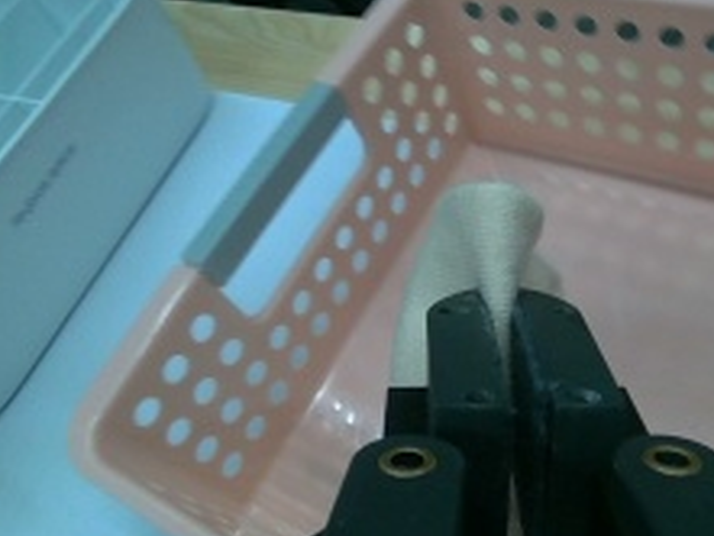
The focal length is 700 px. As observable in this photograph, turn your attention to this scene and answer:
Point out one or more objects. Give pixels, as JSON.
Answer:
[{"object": "beige cloth", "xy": [479, 243]}]

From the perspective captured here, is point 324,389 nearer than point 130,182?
Yes

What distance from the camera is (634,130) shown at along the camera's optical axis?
263 millimetres

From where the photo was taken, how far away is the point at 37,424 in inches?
12.79

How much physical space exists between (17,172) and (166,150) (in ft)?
0.276

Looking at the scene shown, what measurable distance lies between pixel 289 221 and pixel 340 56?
0.102 metres

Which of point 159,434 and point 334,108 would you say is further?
point 334,108

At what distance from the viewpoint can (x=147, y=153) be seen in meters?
0.368

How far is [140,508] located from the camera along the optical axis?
0.597ft

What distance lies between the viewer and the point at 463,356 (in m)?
0.089

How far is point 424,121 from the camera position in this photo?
29.0 centimetres

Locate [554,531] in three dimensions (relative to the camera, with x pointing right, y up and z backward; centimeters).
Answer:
(2.2, -3.0, -7.6)

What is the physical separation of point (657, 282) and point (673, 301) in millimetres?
10

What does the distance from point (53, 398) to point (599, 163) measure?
261 millimetres

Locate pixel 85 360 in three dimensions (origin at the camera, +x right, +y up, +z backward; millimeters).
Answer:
(-123, -43, -335)

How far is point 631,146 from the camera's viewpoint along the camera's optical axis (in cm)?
27.1

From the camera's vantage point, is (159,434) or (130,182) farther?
(130,182)

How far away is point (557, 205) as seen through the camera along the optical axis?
0.284 metres
